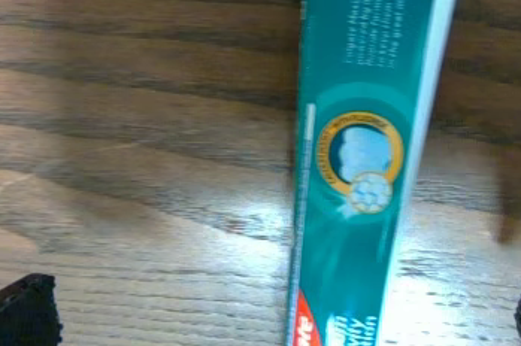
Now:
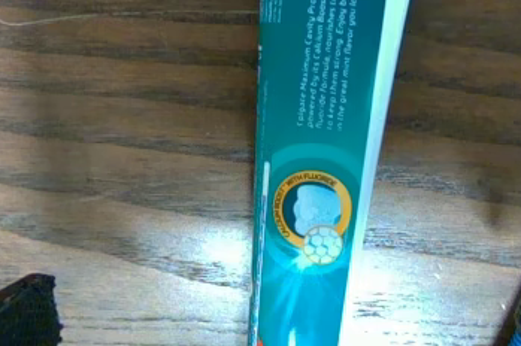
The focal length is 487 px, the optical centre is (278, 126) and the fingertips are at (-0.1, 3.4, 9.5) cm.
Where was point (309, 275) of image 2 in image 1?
[355, 224]
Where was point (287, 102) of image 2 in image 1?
[334, 37]
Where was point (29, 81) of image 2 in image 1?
[63, 22]
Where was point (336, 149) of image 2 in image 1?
[388, 89]
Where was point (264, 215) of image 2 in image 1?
[308, 161]
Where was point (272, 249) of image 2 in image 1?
[316, 197]
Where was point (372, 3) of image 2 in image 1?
out of view
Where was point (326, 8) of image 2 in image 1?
out of view
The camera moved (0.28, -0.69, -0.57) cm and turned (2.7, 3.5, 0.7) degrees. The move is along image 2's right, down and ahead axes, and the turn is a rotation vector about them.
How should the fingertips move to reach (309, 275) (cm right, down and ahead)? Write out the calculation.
Same point in image 1: (355, 224)
Lens distortion: small
With the camera's turn undone = (355, 224) rotated by (-2.7, -3.5, -0.7) degrees = (327, 246)
Parallax in y = 246 - 275 = -29 px
Pixels from centre = 246 - 126 = 120 px
Depth = (focal length * move down - pixels from centre * move ahead) / parallax = (487 * (-0.69) - 120 * (-0.57)) / (-29) = (-336.03 - (-68.4)) / (-29) = -267.63 / (-29) = 9.2 cm
Right of the camera = (x - centre x) * depth / focal length = (309 - 278) * 9.2 / 487 = 0.6 cm
Down from the camera = (y - centre y) * depth / focal length = (275 - 126) * 9.2 / 487 = 2.8 cm
From the fingertips = (right, down, depth) - fingertips = (0.6, 2.8, 9.2) - (-0.1, 3.4, 9.5) = (0.7, -0.6, -0.3) cm
Between the fingers? yes
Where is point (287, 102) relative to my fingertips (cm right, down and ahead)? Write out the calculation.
Same point in image 1: (334, 37)
Lens distortion: small
With the camera's turn undone = (334, 37) rotated by (-2.7, -3.5, -0.7) degrees = (303, 60)
Parallax in y = 60 - 102 = -42 px
Pixels from centre = 60 - 126 = -66 px
Depth = (focal length * move down - pixels from centre * move ahead) / parallax = (487 * (-0.69) - (-66) * (-0.57)) / (-42) = (-336.03 - 37.62) / (-42) = -373.65 / (-42) = 8.9 cm
Right of the camera = (x - centre x) * depth / focal length = (287 - 278) * 8.9 / 487 = 0.2 cm
Down from the camera = (y - centre y) * depth / focal length = (102 - 126) * 8.9 / 487 = -0.4 cm
From the fingertips = (right, down, depth) - fingertips = (0.2, -0.4, 8.9) - (-0.1, 3.4, 9.5) = (0.3, -3.8, -0.6) cm
Between the fingers? no
